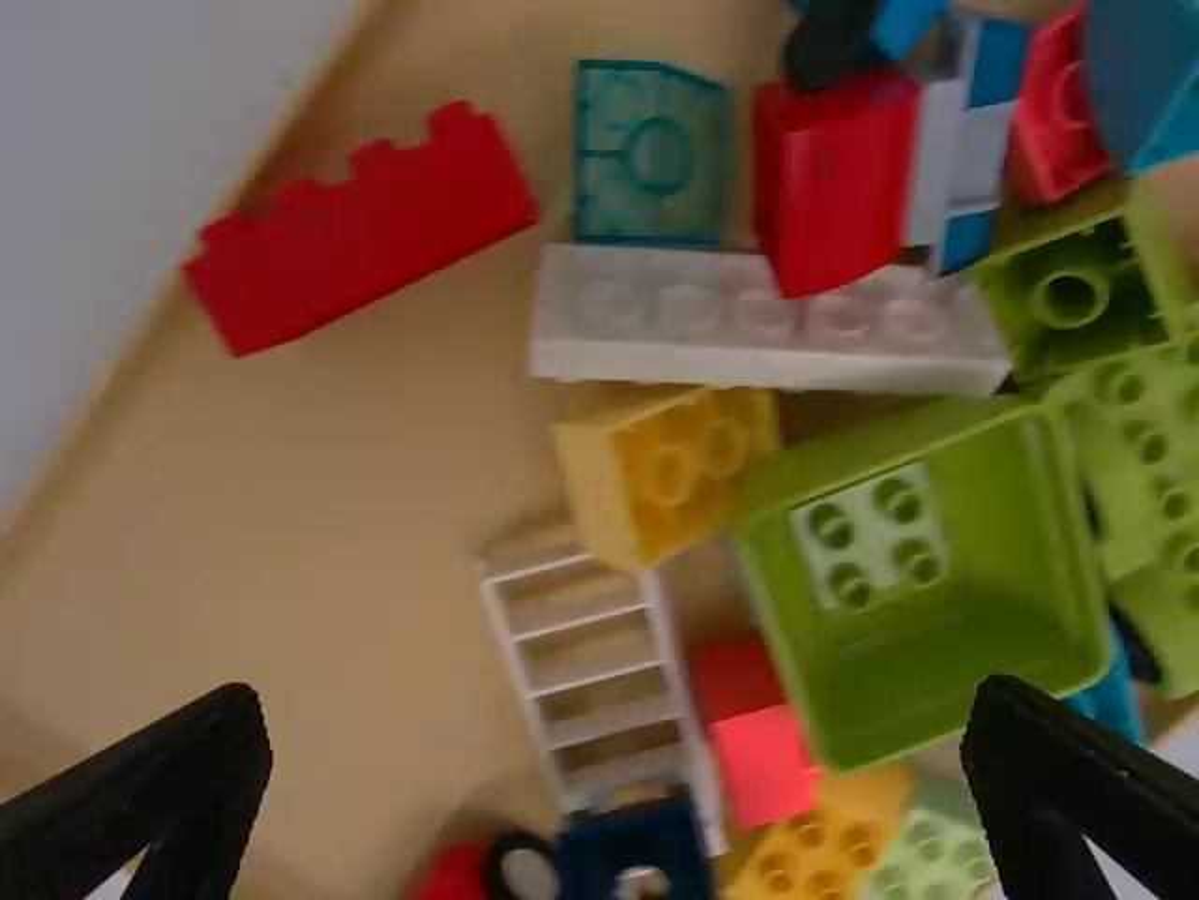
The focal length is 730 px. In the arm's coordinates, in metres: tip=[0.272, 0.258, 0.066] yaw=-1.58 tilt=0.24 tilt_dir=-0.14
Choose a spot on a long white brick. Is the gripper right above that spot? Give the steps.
Long white brick: pixel (769, 323)
Going straight down, the gripper lands at: (608, 557)
Error right in the picture ≈ 0.033 m
Error up in the picture ≈ 0.048 m
Picture right, in the arm's axes = (cos(yaw), sin(yaw)) = (cos(-1.58), sin(-1.58)) = (-0.009, -1.000)
Picture up, in the arm's axes = (-sin(yaw), cos(yaw)) = (1.000, -0.009)
Move = error right × picture right + error up × picture up = 0.033 × (-0.009, -1.000) + 0.048 × (1.000, -0.009) = (0.048, -0.033) m
New position = tip + move = (0.272, 0.258) + (0.048, -0.033) = (0.320, 0.225) m
Length of the move = √(0.048² + (-0.033)²) = 0.058 m
Lined up (within 0.02 m)? 0.058 ≥ 0.02, so no
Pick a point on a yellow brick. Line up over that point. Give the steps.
Yellow brick: pixel (654, 477)
Going straight down, the gripper lands at: (608, 557)
Error right in the picture ≈ 0.010 m
Error up in the picture ≈ 0.017 m
Picture right, in the arm's axes = (cos(yaw), sin(yaw)) = (cos(-1.58), sin(-1.58)) = (-0.009, -1.000)
Picture up, in the arm's axes = (-sin(yaw), cos(yaw)) = (1.000, -0.009)
Move = error right × picture right + error up × picture up = 0.010 × (-0.009, -1.000) + 0.017 × (1.000, -0.009) = (0.017, -0.010) m
New position = tip + move = (0.272, 0.258) + (0.017, -0.010) = (0.289, 0.248) m
Length of the move = √(0.017² + (-0.010)²) = 0.01972 m
Lined up already (within 0.02 m)? 0.01972 < 0.02, so yes
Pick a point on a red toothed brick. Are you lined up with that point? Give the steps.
Red toothed brick: pixel (366, 235)
Going straight down, the gripper lands at: (608, 557)
Error right in the picture ≈ -0.045 m
Error up in the picture ≈ 0.066 m
Picture right, in the arm's axes = (cos(yaw), sin(yaw)) = (cos(-1.58), sin(-1.58)) = (-0.009, -1.000)
Picture up, in the arm's axes = (-sin(yaw), cos(yaw)) = (1.000, -0.009)
Move = error right × picture right + error up × picture up = -0.045 × (-0.009, -1.000) + 0.066 × (1.000, -0.009) = (0.066, 0.044) m
New position = tip + move = (0.272, 0.258) + (0.066, 0.044) = (0.338, 0.302) m
Length of the move = √(0.066² + 0.044²) = 0.079 m
Lined up (within 0.02 m)? 0.079 ≥ 0.02, so no
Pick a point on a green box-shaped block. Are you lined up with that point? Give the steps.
Green box-shaped block: pixel (935, 580)
Going straight down, the gripper lands at: (608, 557)
Error right in the picture ≈ 0.075 m
Error up in the picture ≈ -0.009 m
Picture right, in the arm's axes = (cos(yaw), sin(yaw)) = (cos(-1.58), sin(-1.58)) = (-0.009, -1.000)
Picture up, in the arm's axes = (-sin(yaw), cos(yaw)) = (1.000, -0.009)
Move = error right × picture right + error up × picture up = 0.075 × (-0.009, -1.000) + (-0.009) × (1.000, -0.009) = (-0.010, -0.075) m
New position = tip + move = (0.272, 0.258) + (-0.010, -0.075) = (0.262, 0.183) m
Length of the move = √((-0.010)² + (-0.075)²) = 0.076 m
Lined up (within 0.02 m)? 0.076 ≥ 0.02, so no
